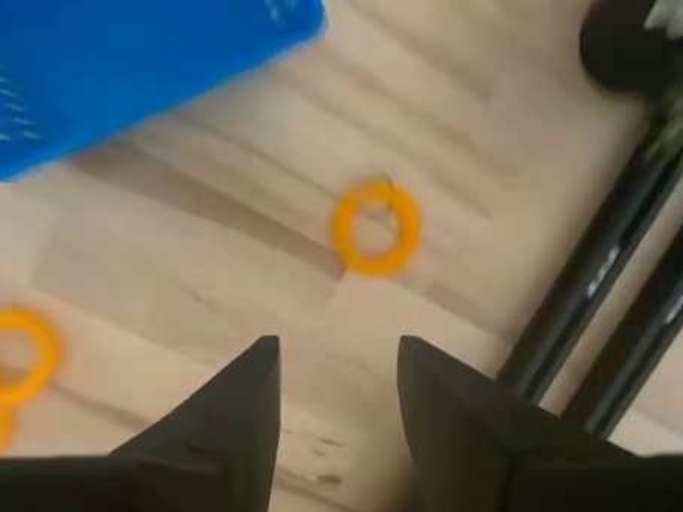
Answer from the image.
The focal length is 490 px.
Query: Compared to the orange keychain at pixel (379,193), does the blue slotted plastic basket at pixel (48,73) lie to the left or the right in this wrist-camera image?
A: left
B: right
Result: A: left
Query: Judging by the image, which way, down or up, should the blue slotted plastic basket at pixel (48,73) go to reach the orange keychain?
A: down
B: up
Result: A: down
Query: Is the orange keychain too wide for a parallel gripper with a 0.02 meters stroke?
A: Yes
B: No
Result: A: Yes
